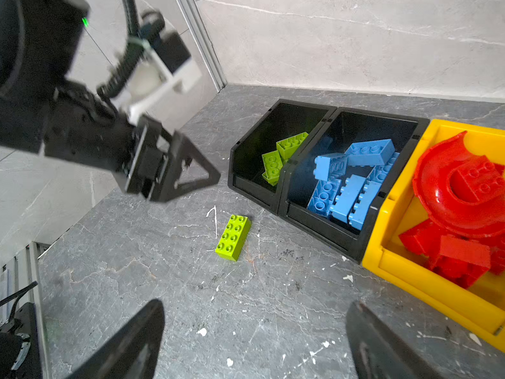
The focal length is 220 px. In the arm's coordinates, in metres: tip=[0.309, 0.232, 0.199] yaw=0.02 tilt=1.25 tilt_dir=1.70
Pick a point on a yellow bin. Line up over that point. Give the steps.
Yellow bin: pixel (444, 303)
Spot straight below the gripper: (311, 365)
Offset right in the image ~ 0.129 m
Offset up in the image ~ 0.031 m
Image right, in the arm's axes = (cos(yaw), sin(yaw)) = (cos(0.02), sin(0.02)) = (1.000, 0.020)
Image up, in the arm's axes = (-sin(yaw), cos(yaw)) = (-0.020, 1.000)
Move = offset right * image right + offset up * image up = 0.129 * (1.000, 0.020) + 0.031 * (-0.020, 1.000) = (0.128, 0.034) m
Goal = tip + move = (0.309, 0.232) + (0.128, 0.034) = (0.437, 0.266) m
Distance to move = sqrt(0.128**2 + 0.034**2) = 0.132 m
Lined up before the move (within 0.02 m)? 0.132 >= 0.02, so no
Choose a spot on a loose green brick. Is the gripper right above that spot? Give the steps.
Loose green brick: pixel (232, 237)
Spot straight below the gripper: (311, 365)
Offset right in the image ~ -0.090 m
Offset up in the image ~ 0.149 m
Image right, in the arm's axes = (cos(yaw), sin(yaw)) = (cos(0.02), sin(0.02)) = (1.000, 0.020)
Image up, in the arm's axes = (-sin(yaw), cos(yaw)) = (-0.020, 1.000)
Move = offset right * image right + offset up * image up = -0.090 * (1.000, 0.020) + 0.149 * (-0.020, 1.000) = (-0.093, 0.147) m
Goal = tip + move = (0.309, 0.232) + (-0.093, 0.147) = (0.216, 0.379) m
Distance to move = sqrt((-0.093)**2 + 0.147**2) = 0.174 m
Lined up (within 0.02 m)? 0.174 >= 0.02, so no
